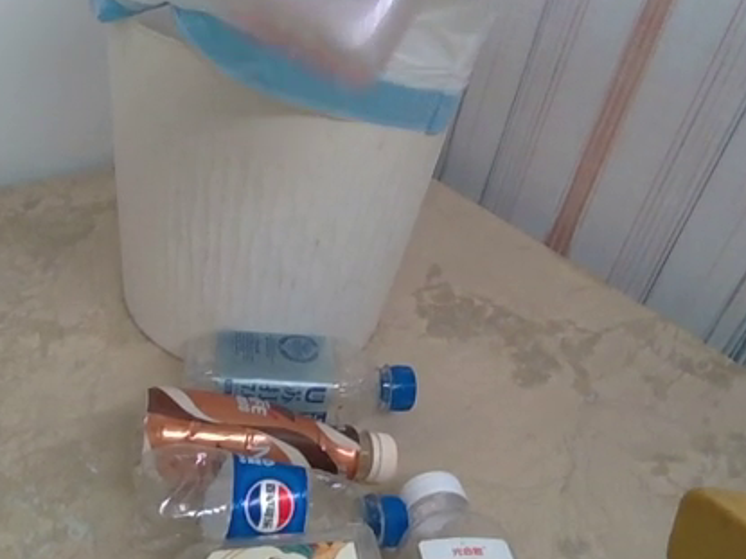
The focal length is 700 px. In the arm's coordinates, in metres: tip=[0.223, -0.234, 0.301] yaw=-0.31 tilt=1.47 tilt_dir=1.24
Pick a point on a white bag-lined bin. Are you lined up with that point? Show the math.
White bag-lined bin: pixel (283, 241)
Spot straight below the gripper: below the picture
Gap right in the picture ≈ 0.006 m
Gap up in the picture ≈ 0.329 m
Picture right, in the arm's axes = (cos(yaw), sin(yaw)) = (cos(-0.31), sin(-0.31)) = (0.952, -0.305)
Picture up, in the arm's axes = (-sin(yaw), cos(yaw)) = (0.305, 0.952)
Move = gap right × picture right + gap up × picture up = 0.006 × (0.952, -0.305) + 0.329 × (0.305, 0.952) = (0.106, 0.311) m
New position = tip + move = (0.223, -0.234) + (0.106, 0.311) = (0.329, 0.077) m
Length of the move = √(0.106² + 0.311²) = 0.329 m
Lined up (within 0.02 m)? 0.329 ≥ 0.02, so no
